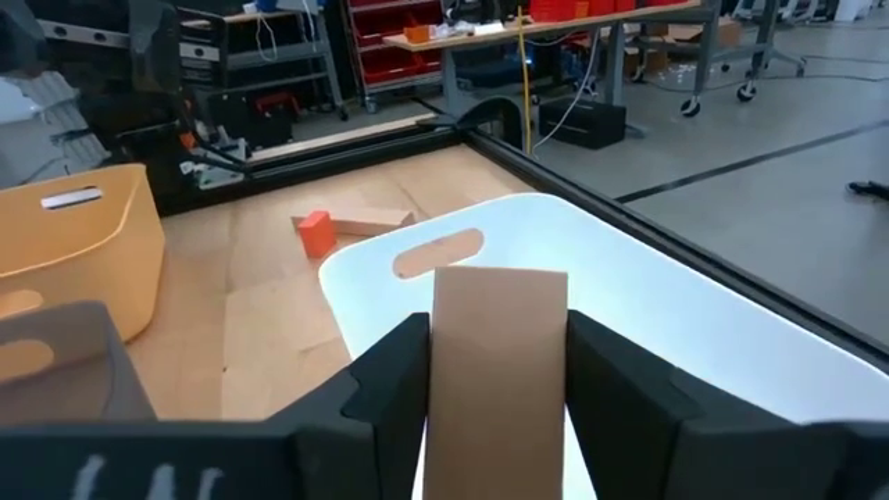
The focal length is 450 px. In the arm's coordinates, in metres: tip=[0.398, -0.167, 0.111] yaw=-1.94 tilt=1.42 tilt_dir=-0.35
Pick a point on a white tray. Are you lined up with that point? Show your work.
White tray: at (667, 299)
Spot straight below the gripper: (488, 329)
Error right in the image ≈ 0.079 m
Error up in the image ≈ 0.070 m
Image right, in the arm's axes = (cos(yaw), sin(yaw)) = (cos(-1.94), sin(-1.94)) = (-0.361, -0.933)
Image up, in the arm's axes = (-sin(yaw), cos(yaw)) = (0.933, -0.361)
Move = error right × image right + error up × image up = 0.079 × (-0.361, -0.933) + 0.070 × (0.933, -0.361) = (0.037, -0.099) m
Goal = tip + move = (0.398, -0.167) + (0.037, -0.099) = (0.435, -0.266) m
Distance to move = √(0.037² + (-0.099)²) = 0.106 m
Lined up (within 0.02 m)? 0.106 ≥ 0.02, so no
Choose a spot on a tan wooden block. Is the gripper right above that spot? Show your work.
Tan wooden block: at (496, 375)
Spot straight below the gripper: (488, 329)
Error right in the image ≈ 0.001 m
Error up in the image ≈ -0.017 m
Image right, in the arm's axes = (cos(yaw), sin(yaw)) = (cos(-1.94), sin(-1.94)) = (-0.361, -0.933)
Image up, in the arm's axes = (-sin(yaw), cos(yaw)) = (0.933, -0.361)
Move = error right × image right + error up × image up = 0.001 × (-0.361, -0.933) + (-0.017) × (0.933, -0.361) = (-0.016, 0.005) m
Goal = tip + move = (0.398, -0.167) + (-0.016, 0.005) = (0.382, -0.162) m
Distance to move = √((-0.016)² + 0.005²) = 0.017 m
Lined up (within 0.02 m)? 0.017 < 0.02, so yes
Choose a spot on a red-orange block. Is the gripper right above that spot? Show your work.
Red-orange block: at (316, 234)
Spot straight below the gripper: (488, 329)
Error right in the image ≈ -0.129 m
Error up in the image ≈ 0.247 m
Image right, in the arm's axes = (cos(yaw), sin(yaw)) = (cos(-1.94), sin(-1.94)) = (-0.361, -0.933)
Image up, in the arm's axes = (-sin(yaw), cos(yaw)) = (0.933, -0.361)
Move = error right × image right + error up × image up = -0.129 × (-0.361, -0.933) + 0.247 × (0.933, -0.361) = (0.277, 0.031) m
Goal = tip + move = (0.398, -0.167) + (0.277, 0.031) = (0.675, -0.136) m
Distance to move = √(0.277² + 0.031²) = 0.279 m
Lined up (within 0.02 m)? 0.279 ≥ 0.02, so no
